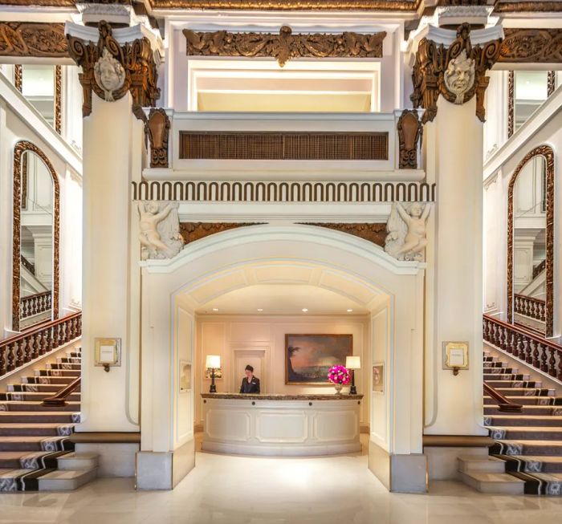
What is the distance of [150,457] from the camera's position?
716 cm

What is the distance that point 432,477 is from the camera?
745cm

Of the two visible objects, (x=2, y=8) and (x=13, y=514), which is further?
(x=2, y=8)

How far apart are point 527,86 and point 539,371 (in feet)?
31.9

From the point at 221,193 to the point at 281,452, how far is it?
4579 millimetres

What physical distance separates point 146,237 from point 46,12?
3.33m

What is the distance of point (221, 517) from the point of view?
602 centimetres

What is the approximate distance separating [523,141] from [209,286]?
837cm

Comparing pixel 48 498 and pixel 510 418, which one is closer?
pixel 48 498

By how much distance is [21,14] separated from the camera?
799 cm

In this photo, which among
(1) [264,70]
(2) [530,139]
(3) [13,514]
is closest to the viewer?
(3) [13,514]

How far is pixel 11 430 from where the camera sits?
27.3 feet

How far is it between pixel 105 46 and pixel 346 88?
140 inches

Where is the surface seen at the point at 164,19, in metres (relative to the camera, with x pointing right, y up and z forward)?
(-1.58, 3.28, 8.22)

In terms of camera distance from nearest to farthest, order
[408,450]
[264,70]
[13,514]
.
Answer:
[13,514], [408,450], [264,70]

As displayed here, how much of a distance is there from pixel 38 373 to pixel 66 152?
221 inches

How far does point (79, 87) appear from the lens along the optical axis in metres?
15.6

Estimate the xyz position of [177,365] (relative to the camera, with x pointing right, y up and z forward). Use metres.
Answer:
(-1.30, -1.30, 7.63)

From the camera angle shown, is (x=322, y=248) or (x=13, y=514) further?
(x=322, y=248)

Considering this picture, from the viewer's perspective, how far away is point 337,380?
35.1ft

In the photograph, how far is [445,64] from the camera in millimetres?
7531

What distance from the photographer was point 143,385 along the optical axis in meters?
7.40

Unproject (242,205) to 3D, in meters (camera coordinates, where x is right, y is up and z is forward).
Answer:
(-0.48, 0.71, 7.58)
